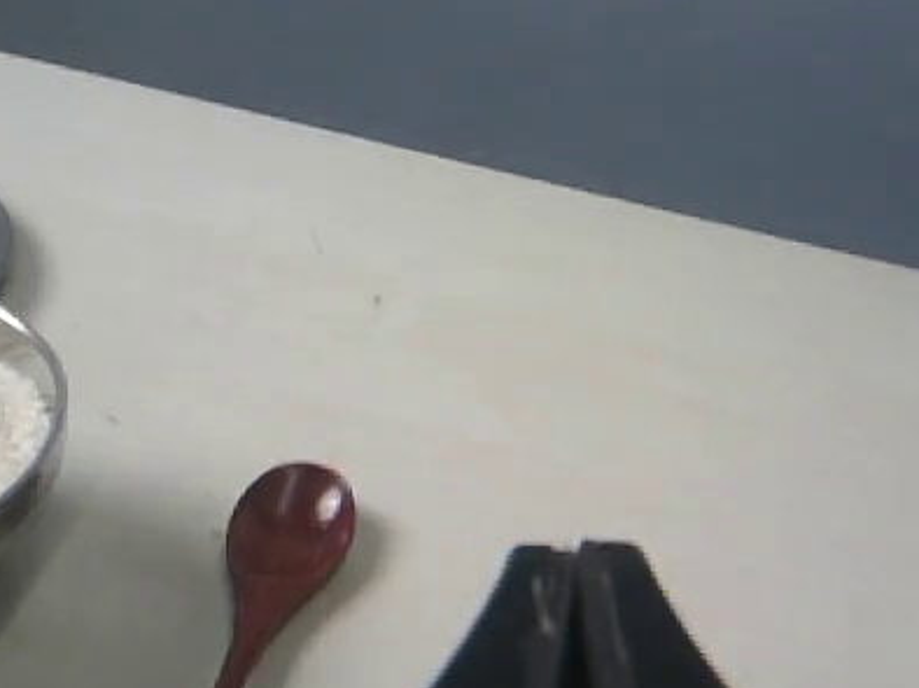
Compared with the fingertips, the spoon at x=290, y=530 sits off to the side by 9 centimeters left.
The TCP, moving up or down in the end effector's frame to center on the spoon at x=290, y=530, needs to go 12 centimeters down.
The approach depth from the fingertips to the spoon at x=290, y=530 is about 23 centimeters.
